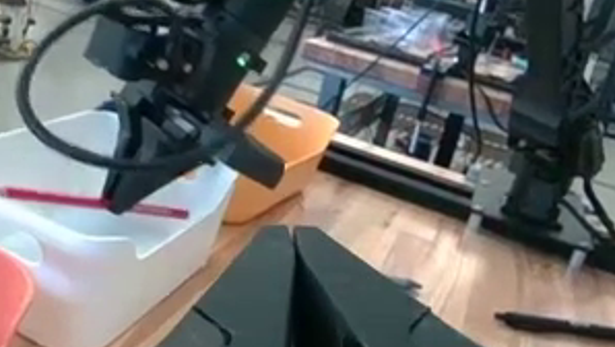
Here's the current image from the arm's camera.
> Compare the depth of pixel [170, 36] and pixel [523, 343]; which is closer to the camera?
pixel [170, 36]
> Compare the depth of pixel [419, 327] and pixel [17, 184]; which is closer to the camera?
pixel [419, 327]
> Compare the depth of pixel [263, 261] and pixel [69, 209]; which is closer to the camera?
pixel [263, 261]
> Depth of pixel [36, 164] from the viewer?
18.8 in
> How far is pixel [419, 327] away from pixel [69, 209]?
19.5 in
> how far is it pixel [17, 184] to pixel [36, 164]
0.9 in
